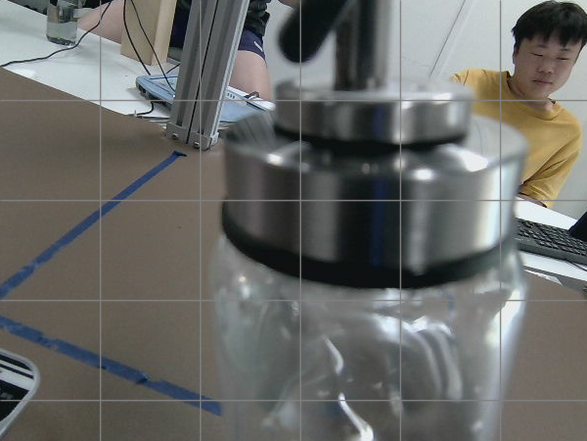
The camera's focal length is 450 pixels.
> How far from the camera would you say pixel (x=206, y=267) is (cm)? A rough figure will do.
44
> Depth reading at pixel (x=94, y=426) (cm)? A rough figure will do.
28
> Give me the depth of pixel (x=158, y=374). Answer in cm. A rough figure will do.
32
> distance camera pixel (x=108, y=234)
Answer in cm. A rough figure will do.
43
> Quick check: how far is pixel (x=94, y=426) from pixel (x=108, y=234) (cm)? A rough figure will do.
20
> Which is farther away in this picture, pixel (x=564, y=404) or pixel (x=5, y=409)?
pixel (x=564, y=404)
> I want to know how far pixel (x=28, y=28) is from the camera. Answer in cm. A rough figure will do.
119
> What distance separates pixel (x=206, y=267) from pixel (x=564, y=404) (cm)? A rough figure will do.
37
